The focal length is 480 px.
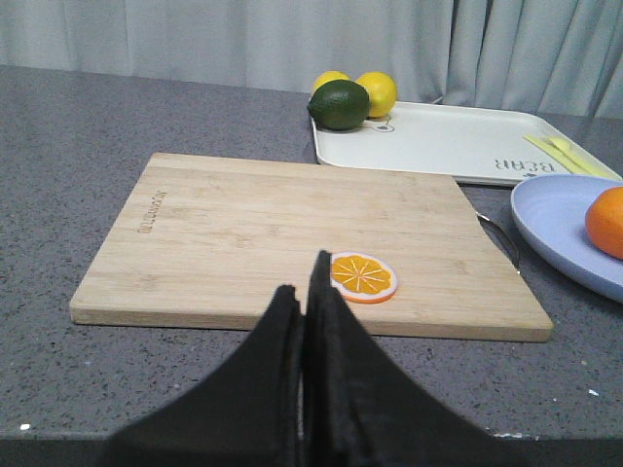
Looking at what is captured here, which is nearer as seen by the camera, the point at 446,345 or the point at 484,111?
the point at 446,345

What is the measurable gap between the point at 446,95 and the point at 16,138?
2.141 feet

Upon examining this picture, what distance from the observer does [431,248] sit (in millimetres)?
408

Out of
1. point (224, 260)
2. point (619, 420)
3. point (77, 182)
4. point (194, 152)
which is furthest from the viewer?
point (194, 152)

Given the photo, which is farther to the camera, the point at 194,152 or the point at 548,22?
the point at 548,22

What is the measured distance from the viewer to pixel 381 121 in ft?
2.390

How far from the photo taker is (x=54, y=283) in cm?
34.6

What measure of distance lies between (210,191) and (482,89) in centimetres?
58.0

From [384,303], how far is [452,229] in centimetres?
13.6

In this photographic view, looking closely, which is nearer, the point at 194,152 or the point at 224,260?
the point at 224,260

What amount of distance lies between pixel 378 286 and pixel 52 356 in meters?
0.216

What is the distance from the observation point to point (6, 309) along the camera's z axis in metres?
0.319

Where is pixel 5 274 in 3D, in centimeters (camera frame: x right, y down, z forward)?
(-22.3, 4.6, 34.9)

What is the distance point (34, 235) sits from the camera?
0.393m

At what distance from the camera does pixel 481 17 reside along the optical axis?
0.765 m

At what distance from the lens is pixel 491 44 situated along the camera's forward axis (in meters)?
0.793

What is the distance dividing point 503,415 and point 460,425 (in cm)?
25.8

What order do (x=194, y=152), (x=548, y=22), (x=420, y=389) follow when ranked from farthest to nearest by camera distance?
(x=548, y=22)
(x=194, y=152)
(x=420, y=389)

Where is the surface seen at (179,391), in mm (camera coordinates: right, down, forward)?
(-77, 104, 278)

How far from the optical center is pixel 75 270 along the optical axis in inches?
14.17

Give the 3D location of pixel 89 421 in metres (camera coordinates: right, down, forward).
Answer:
(-0.119, 0.112, 0.257)

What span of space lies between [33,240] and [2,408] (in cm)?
16.4

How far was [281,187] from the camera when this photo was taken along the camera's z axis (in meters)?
0.475
